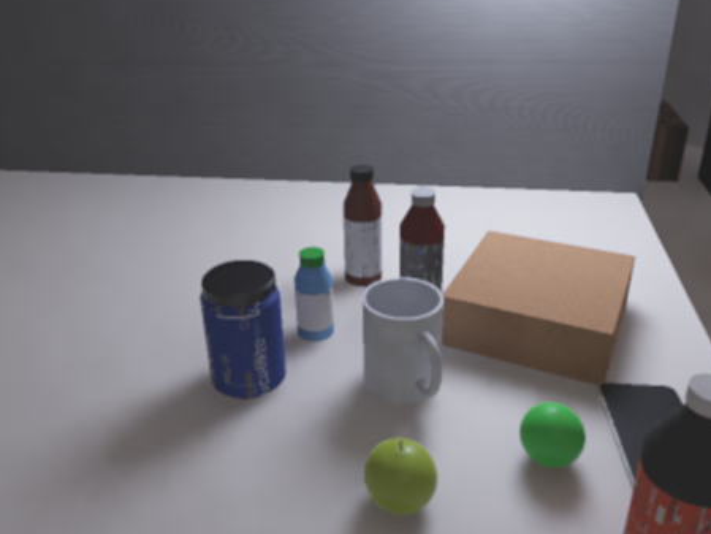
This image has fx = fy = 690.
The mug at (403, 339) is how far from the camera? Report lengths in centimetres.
69 cm

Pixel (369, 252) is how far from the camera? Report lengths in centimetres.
91 cm

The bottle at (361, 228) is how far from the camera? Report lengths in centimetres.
89 cm

